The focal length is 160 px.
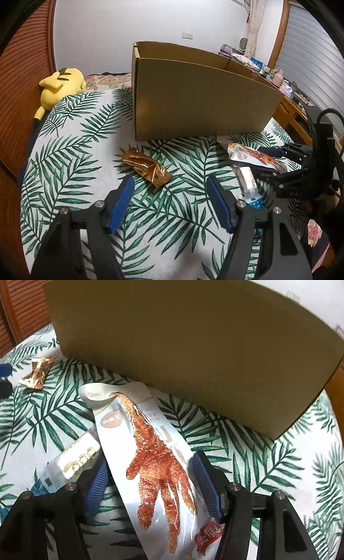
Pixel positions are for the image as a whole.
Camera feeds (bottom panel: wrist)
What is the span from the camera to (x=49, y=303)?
11.9cm

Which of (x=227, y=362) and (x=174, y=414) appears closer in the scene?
(x=227, y=362)

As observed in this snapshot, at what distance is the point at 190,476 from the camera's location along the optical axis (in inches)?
4.14

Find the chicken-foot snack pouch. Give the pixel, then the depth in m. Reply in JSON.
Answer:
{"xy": [156, 462], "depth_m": 0.104}

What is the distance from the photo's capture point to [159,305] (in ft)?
0.310

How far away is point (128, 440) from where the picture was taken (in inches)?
4.51

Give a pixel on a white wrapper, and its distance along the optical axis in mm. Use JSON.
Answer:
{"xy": [74, 460], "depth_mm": 105}

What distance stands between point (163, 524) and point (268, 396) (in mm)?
120

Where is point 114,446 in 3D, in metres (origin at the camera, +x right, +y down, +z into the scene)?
(-0.041, 0.019, 0.111)

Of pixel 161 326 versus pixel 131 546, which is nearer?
pixel 131 546

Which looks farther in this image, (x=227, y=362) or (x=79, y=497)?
(x=227, y=362)

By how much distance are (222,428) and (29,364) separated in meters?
0.301

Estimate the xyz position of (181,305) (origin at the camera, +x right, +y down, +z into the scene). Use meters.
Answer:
(0.009, -0.076, 0.089)

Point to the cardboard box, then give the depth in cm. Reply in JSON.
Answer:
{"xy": [196, 343], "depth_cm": 11.1}

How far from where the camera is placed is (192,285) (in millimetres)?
75

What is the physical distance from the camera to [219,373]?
123 millimetres

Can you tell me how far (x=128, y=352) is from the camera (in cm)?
14.5

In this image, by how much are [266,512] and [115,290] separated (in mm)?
178

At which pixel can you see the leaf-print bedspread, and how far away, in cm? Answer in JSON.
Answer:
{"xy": [275, 462], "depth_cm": 13.6}

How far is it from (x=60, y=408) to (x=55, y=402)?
12mm

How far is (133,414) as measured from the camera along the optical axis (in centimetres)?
12.8
